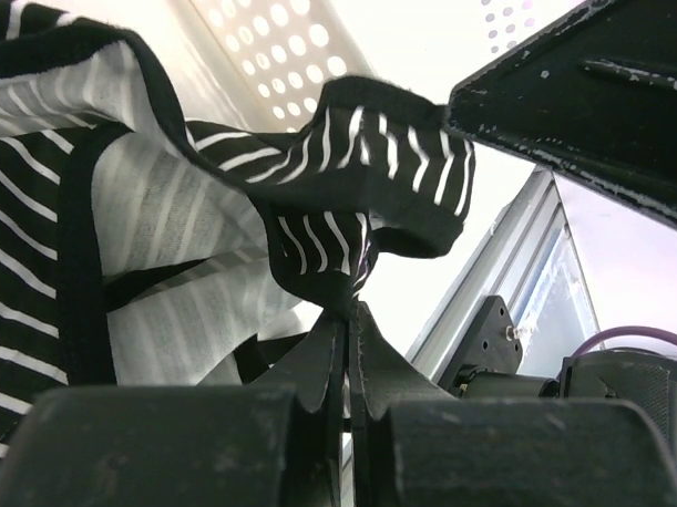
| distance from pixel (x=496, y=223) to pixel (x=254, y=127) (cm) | 28 |
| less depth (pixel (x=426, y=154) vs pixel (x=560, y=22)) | pixel (x=560, y=22) |
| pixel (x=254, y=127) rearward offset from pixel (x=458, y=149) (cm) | 7 |
